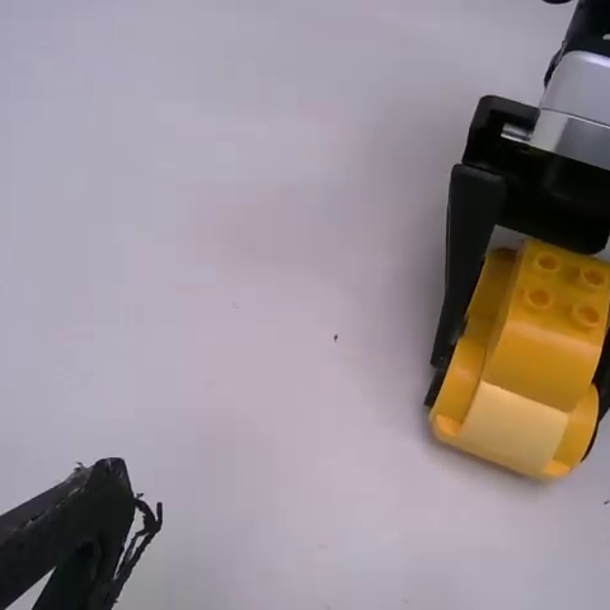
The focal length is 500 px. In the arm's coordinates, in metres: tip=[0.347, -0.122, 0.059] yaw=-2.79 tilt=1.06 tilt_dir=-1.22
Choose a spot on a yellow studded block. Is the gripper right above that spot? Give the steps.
Yellow studded block: at (517, 399)
Where the gripper would land: (371, 561)
Gap right in the image ≈ 0.050 m
Gap up in the image ≈ 0.046 m
Image right, in the arm's axes = (cos(yaw), sin(yaw)) = (cos(-2.79), sin(-2.79)) = (-0.939, -0.344)
Image up, in the arm's axes = (-sin(yaw), cos(yaw)) = (0.344, -0.939)
Move = gap right × image right + gap up × image up = 0.050 × (-0.939, -0.344) + 0.046 × (0.344, -0.939) = (-0.031, -0.060) m
Goal = tip + move = (0.347, -0.122) + (-0.031, -0.060) = (0.316, -0.182) m
Distance to move = √((-0.031)² + (-0.060)²) = 0.068 m
Lined up (within 0.02 m)? 0.068 ≥ 0.02, so no
